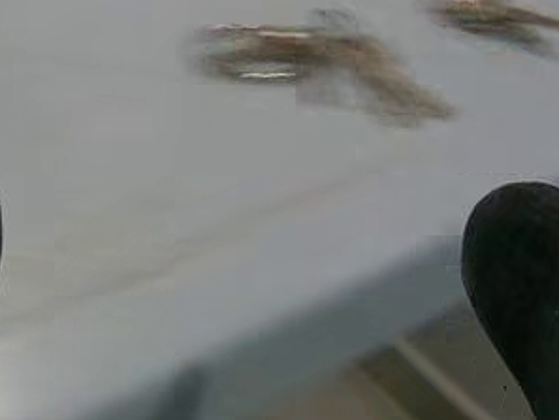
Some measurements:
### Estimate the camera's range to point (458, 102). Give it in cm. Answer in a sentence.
In camera coordinates, point (458, 102) has a depth of 29cm.

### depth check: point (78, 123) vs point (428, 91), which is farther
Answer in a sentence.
Comparing point (428, 91) and point (78, 123), the more distant object is point (428, 91).

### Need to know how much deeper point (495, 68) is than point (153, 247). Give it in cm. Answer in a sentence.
Point (495, 68) is farther from the camera than point (153, 247) by 13cm.

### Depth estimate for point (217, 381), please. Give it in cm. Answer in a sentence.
Seen from the camera, point (217, 381) lies at a depth of 17cm.

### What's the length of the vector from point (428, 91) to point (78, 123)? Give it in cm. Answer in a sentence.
Point (428, 91) and point (78, 123) sit about 14cm from each other.

